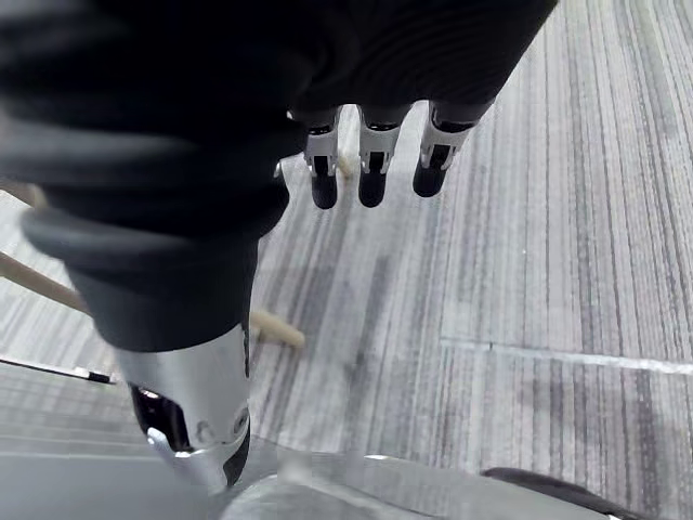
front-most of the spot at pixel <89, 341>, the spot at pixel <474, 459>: spot at pixel <474, 459>
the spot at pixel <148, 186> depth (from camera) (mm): 41
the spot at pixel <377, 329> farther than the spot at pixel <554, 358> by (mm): 116
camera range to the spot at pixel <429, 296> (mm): 444
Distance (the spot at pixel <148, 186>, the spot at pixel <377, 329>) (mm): 437
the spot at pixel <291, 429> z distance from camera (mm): 458
